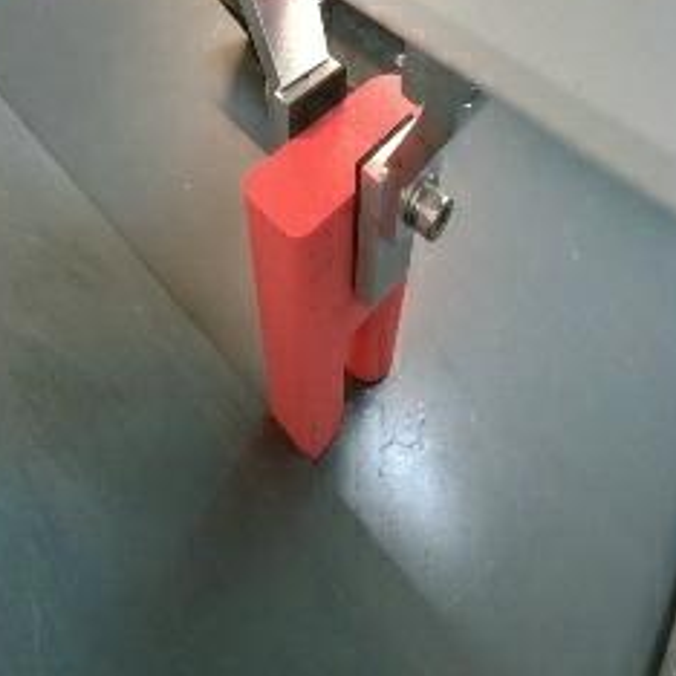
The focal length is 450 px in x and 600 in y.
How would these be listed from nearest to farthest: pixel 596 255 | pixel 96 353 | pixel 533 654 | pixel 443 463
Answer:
pixel 96 353, pixel 533 654, pixel 443 463, pixel 596 255

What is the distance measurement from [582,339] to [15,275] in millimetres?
249

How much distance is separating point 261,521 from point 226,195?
0.500ft

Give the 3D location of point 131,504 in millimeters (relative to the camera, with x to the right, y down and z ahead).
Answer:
(-54, 33, 116)

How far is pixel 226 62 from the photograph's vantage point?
0.968ft

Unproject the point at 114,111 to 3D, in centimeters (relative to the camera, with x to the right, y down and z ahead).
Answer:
(-13.6, -10.4, 26.6)

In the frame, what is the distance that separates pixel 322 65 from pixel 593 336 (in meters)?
0.180

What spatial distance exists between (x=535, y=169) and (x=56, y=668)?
293 mm

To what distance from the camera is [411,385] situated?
211 mm

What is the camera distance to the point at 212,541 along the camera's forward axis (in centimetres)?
12.5

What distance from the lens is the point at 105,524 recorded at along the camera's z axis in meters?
0.108

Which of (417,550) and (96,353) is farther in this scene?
(417,550)

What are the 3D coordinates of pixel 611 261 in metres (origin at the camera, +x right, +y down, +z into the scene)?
(0.153, -0.032, 0.255)

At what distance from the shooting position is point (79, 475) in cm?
11.3

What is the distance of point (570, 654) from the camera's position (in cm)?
17.2

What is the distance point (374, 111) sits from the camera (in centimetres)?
13.5

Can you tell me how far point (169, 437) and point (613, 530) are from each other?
181mm

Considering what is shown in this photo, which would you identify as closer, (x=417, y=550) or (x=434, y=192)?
(x=434, y=192)

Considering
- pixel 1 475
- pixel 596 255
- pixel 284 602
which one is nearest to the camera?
pixel 1 475

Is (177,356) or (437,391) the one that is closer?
(177,356)

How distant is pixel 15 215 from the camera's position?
17.3 cm

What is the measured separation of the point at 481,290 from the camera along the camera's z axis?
0.238 m

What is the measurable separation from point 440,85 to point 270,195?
0.046 m
